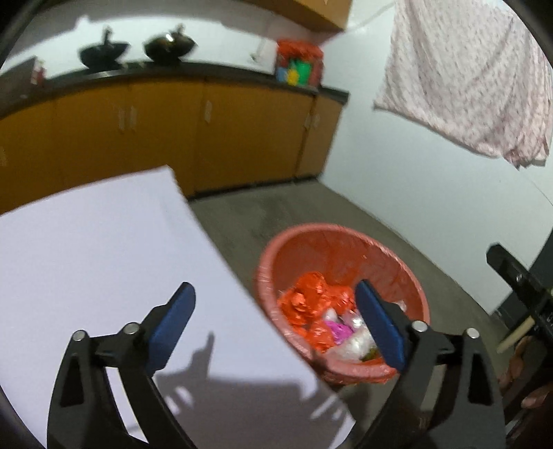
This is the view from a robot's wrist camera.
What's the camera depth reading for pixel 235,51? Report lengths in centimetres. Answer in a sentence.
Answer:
It's about 120.5 cm away.
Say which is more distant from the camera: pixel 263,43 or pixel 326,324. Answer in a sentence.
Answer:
Pixel 263,43 sits farther back.
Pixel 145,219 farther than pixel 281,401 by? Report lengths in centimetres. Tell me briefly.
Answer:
About 15.0 cm.
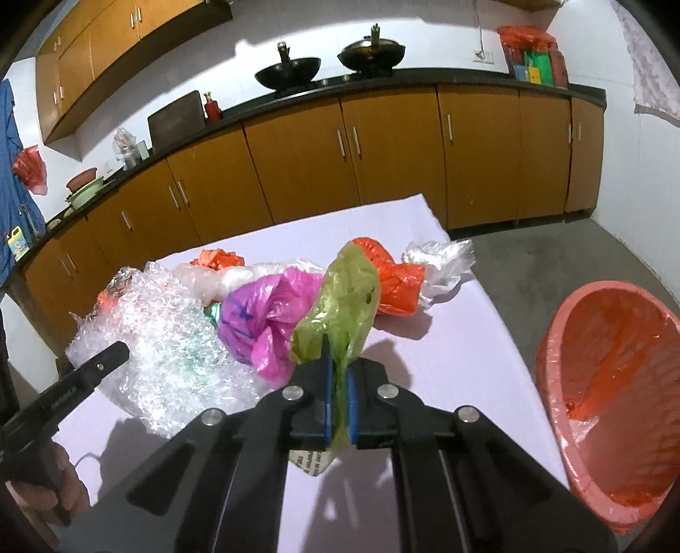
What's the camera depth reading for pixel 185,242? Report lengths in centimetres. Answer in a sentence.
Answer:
It's about 110.8 cm away.
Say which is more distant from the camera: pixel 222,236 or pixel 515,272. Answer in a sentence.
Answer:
Pixel 222,236 sits farther back.
